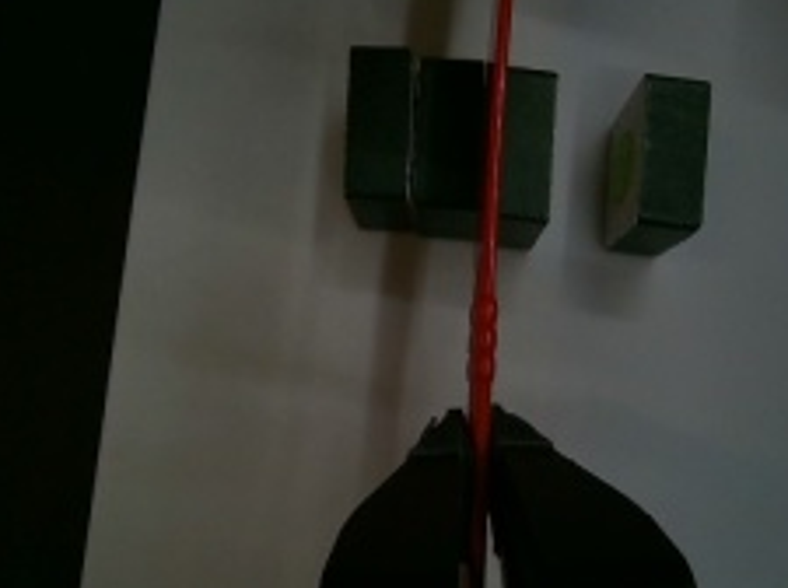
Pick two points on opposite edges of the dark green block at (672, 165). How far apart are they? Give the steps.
Actual span ≈ 3.5 cm
Endpoints: (612, 162), (706, 168)
Span in the image = √((706 − 612)² + (168 − 162)²) = 94 px
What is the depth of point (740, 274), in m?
0.220
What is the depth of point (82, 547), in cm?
20.9
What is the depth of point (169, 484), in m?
0.211
